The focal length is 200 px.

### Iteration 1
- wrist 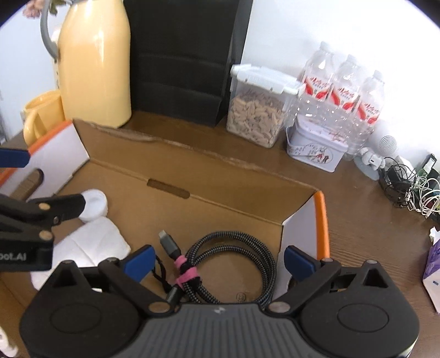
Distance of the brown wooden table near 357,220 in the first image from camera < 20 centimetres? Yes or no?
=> No
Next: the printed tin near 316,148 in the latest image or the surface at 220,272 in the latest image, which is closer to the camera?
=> The surface at 220,272 in the latest image

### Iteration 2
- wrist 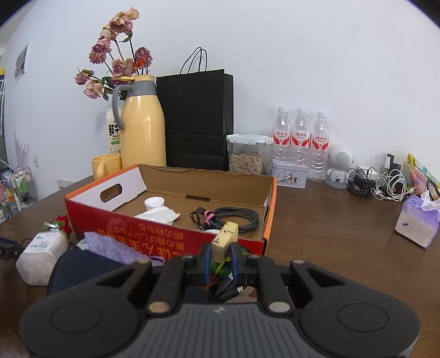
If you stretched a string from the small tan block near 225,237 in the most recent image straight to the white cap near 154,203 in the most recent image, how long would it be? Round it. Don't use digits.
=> Twenty-nine centimetres
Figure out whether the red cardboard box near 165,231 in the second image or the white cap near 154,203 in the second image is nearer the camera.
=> The red cardboard box

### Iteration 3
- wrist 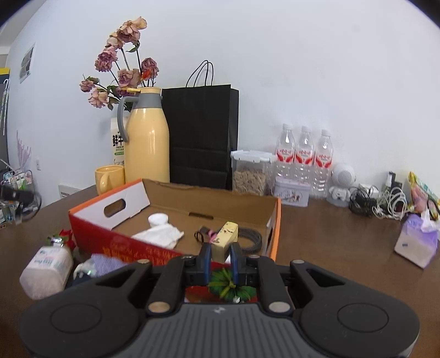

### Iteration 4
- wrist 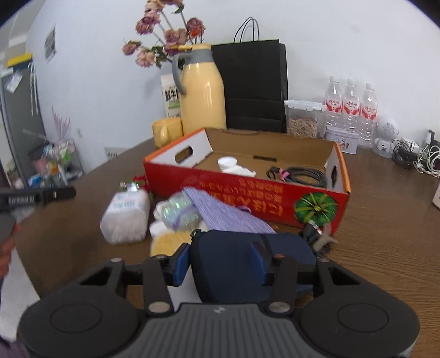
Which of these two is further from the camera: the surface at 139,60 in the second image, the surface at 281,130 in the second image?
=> The surface at 281,130 in the second image

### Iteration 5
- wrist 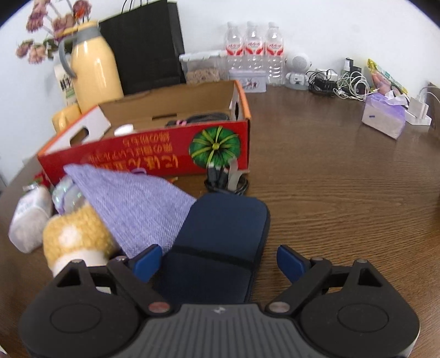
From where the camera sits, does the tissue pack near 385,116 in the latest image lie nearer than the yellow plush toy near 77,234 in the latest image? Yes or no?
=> No
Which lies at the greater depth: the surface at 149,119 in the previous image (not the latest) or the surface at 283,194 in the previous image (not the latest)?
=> The surface at 149,119 in the previous image (not the latest)
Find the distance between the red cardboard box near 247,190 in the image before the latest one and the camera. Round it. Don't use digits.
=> Twenty-eight centimetres
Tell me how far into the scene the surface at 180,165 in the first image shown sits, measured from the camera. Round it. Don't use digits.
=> Twenty-two centimetres
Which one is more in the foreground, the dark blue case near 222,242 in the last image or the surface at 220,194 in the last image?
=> The dark blue case near 222,242 in the last image
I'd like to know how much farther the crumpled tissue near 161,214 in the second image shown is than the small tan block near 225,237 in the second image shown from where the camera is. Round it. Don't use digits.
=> Twenty-two centimetres
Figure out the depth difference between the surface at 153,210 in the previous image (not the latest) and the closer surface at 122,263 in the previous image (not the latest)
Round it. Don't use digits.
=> Twenty-five centimetres
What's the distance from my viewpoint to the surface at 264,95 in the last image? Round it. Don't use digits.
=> Forty-nine centimetres
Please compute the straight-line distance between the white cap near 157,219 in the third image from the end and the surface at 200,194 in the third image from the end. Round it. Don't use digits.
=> Eleven centimetres
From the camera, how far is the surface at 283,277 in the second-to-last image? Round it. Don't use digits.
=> Seven centimetres
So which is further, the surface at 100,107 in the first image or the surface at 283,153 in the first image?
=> The surface at 283,153 in the first image
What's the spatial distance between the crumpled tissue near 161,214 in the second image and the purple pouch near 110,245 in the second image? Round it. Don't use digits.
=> Sixteen centimetres
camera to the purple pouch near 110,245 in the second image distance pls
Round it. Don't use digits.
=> Nineteen centimetres
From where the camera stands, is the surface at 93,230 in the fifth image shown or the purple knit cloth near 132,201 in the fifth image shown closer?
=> The surface at 93,230 in the fifth image shown
